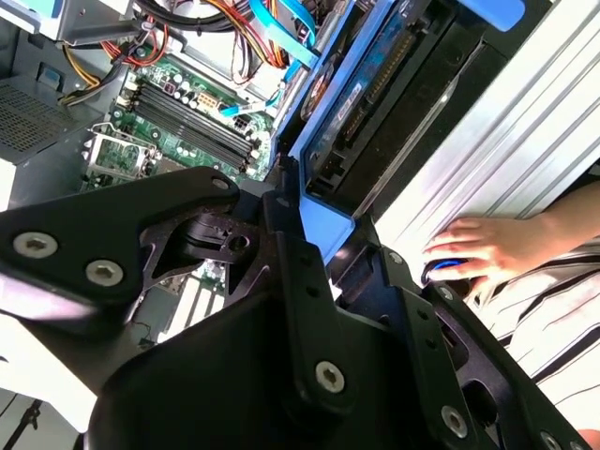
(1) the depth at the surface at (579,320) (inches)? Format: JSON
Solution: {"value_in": 21}
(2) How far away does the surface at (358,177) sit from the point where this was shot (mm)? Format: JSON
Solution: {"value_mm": 140}
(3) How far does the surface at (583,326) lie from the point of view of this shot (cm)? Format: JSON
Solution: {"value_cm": 53}
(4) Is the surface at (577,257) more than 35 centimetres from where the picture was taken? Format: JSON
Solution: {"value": true}
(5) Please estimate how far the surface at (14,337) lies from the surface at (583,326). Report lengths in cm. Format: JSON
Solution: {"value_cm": 67}
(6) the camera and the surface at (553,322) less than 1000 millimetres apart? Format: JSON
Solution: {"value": true}
